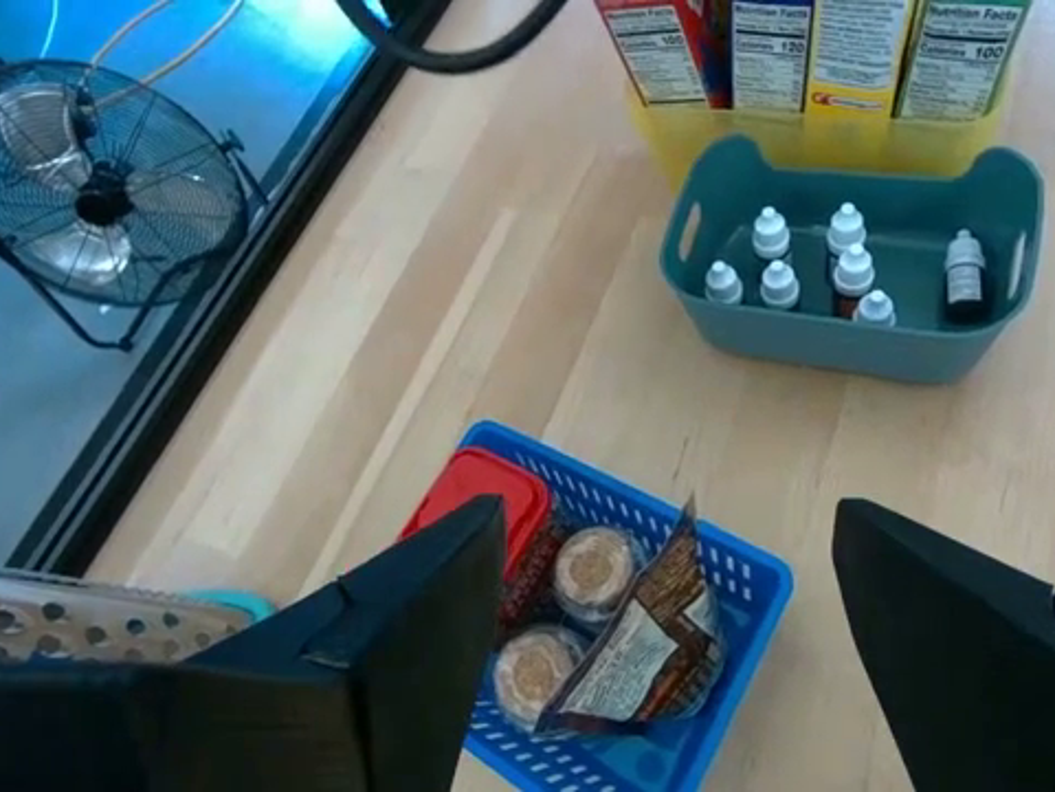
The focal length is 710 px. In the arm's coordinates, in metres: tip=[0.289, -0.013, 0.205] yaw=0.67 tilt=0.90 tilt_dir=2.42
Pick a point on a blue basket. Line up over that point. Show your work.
Blue basket: at (642, 757)
Where the gripper would land: (734, 690)
Gap right in the picture ~ -0.041 m
Gap up in the picture ~ -0.017 m
Picture right, in the arm's axes = (cos(yaw), sin(yaw)) = (cos(0.67), sin(0.67)) = (0.784, 0.621)
Picture up, in the arm's axes = (-sin(yaw), cos(yaw)) = (-0.621, 0.784)
Move = gap right * picture right + gap up * picture up = -0.041 * (0.784, 0.621) + (-0.017) * (-0.621, 0.784) = (-0.022, -0.039) m
New position = tip + move = (0.289, -0.013) + (-0.022, -0.039) = (0.267, -0.052) m
Distance to move = sqrt((-0.022)**2 + (-0.039)**2) = 0.045 m
Already lined up (within 0.02 m)? 0.045 >= 0.02, so no
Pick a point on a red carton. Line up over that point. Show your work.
Red carton: at (662, 40)
Where the gripper would land: (734, 690)
Gap right in the picture ~ -0.004 m
Gap up in the picture ~ 0.288 m
Picture right, in the arm's axes = (cos(yaw), sin(yaw)) = (cos(0.67), sin(0.67)) = (0.784, 0.621)
Picture up, in the arm's axes = (-sin(yaw), cos(yaw)) = (-0.621, 0.784)
Move = gap right * picture right + gap up * picture up = -0.004 * (0.784, 0.621) + 0.288 * (-0.621, 0.784) = (-0.182, 0.223) m
New position = tip + move = (0.289, -0.013) + (-0.182, 0.223) = (0.107, 0.210) m
Distance to move = sqrt((-0.182)**2 + 0.223**2) = 0.288 m
Already lined up (within 0.02 m)? 0.288 >= 0.02, so no
